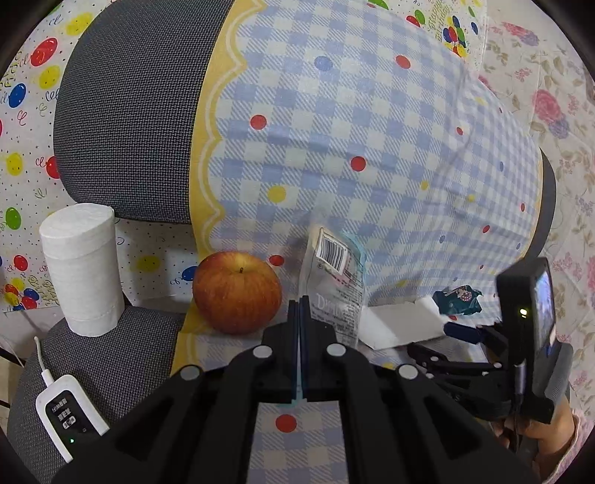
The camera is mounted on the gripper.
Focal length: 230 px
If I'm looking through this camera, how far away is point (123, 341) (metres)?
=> 0.152 m
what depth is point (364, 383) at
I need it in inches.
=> 2.4 in
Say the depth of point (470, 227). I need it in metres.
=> 0.247 m
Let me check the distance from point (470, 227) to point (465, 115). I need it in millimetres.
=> 149 mm
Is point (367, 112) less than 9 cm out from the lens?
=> no
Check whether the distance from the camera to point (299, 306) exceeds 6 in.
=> no
